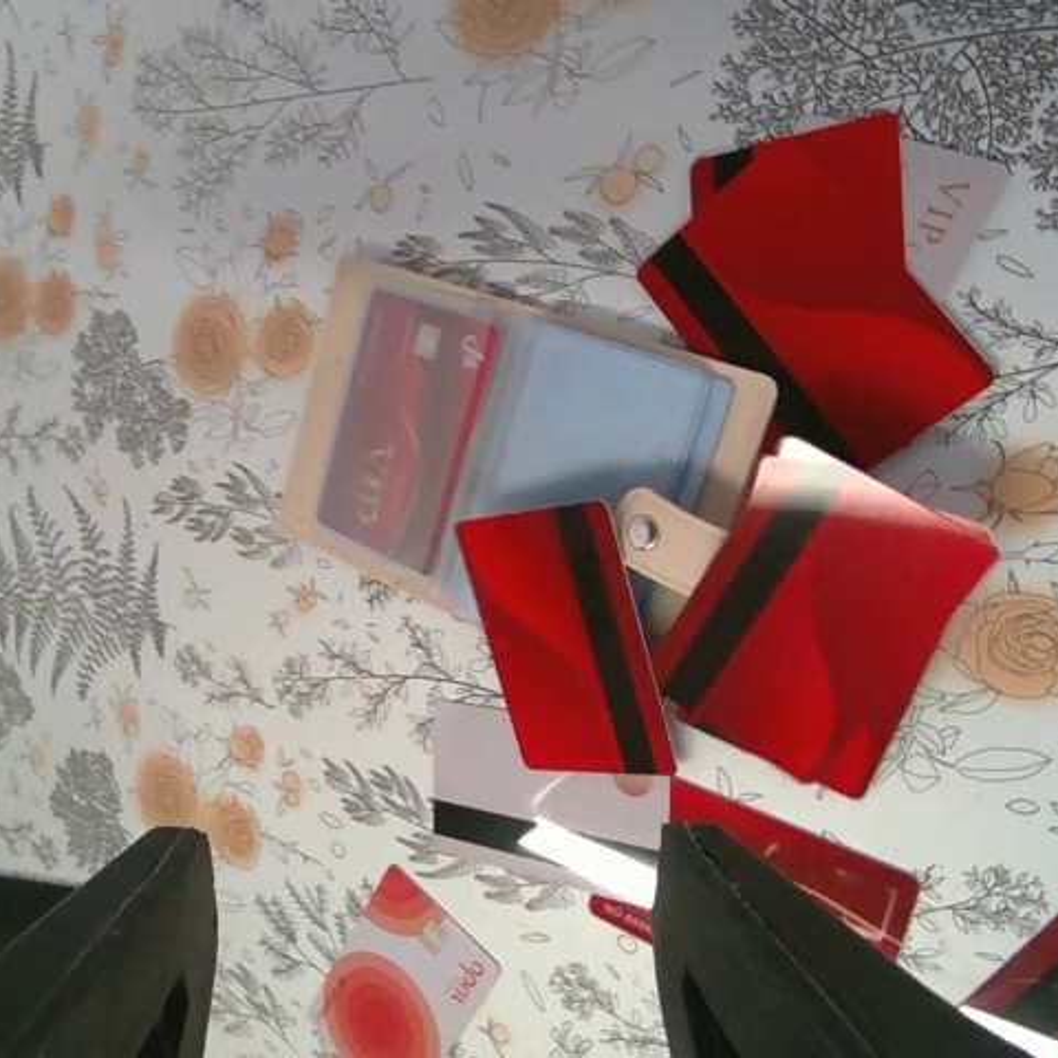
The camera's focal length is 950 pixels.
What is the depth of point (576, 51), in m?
0.286
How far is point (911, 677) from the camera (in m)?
0.234
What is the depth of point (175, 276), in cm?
39.1
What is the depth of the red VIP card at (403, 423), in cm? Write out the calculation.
Actual size ≈ 8.4 cm
Edges: (369, 544), (438, 307)
Apparent size = sqrt((438 - 369)^2 + (544 - 307)^2) = 247 px
Distance from the camera = focal length * actual size / apparent size = 950 * 8.4 / 247 = 32.3 cm
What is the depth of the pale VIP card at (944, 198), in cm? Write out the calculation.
Actual size ≈ 3.2 cm
Edges: (923, 283), (957, 153)
Apparent size = sqrt((957 - 923)^2 + (283 - 153)^2) = 134 px
Distance from the camera = focal length * actual size / apparent size = 950 * 3.2 / 134 = 22.7 cm
